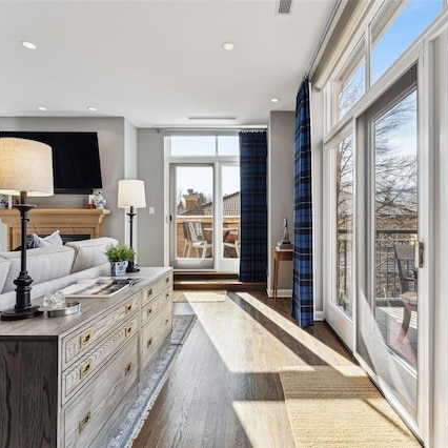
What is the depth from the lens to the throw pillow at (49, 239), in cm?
253.7
